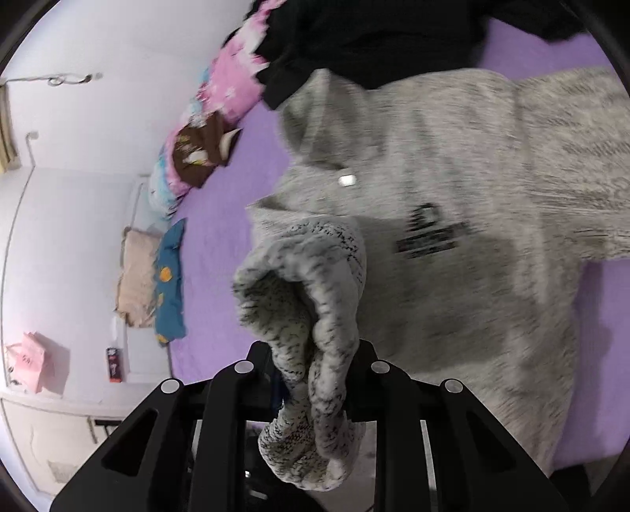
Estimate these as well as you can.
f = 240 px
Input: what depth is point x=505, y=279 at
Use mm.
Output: 156 millimeters or so.
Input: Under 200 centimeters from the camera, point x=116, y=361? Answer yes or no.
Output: yes
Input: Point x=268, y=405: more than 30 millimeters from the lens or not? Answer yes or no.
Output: yes
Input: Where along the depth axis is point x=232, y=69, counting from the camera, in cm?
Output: 64.1 centimeters.
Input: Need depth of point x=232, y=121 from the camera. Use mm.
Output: Somewhere near 780 millimeters.
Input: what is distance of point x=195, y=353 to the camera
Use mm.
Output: I'd say 855 millimeters.
